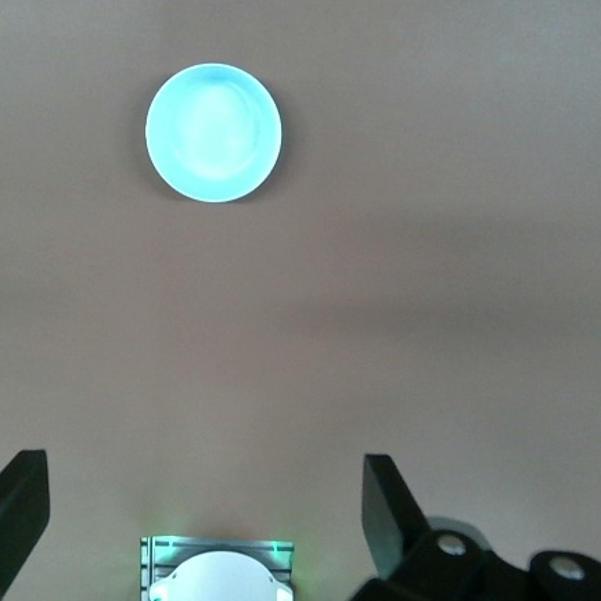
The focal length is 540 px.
Along the tool axis, the blue bowl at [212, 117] sits beyond the tool tip by 36.2 centimetres.
For the arm to point straight at the blue bowl, its up/down shift in the gripper's own frame is 16.4 centimetres up.
